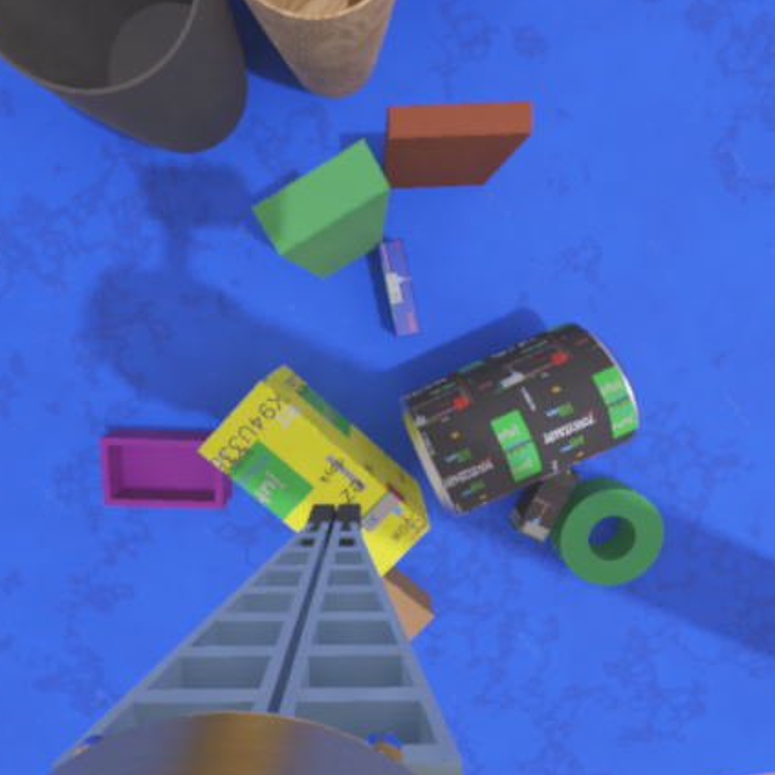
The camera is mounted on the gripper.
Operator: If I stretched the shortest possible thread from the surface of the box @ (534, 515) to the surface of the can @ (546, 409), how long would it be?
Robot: 1.5 cm
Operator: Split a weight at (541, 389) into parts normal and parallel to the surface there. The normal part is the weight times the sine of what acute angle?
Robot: 58 deg
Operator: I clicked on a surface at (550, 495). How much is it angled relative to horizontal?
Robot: 0 deg
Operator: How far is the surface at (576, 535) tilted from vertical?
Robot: 90 deg
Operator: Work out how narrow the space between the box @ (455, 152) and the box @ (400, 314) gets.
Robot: 3.3 cm
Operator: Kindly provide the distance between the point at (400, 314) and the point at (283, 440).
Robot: 9.5 cm
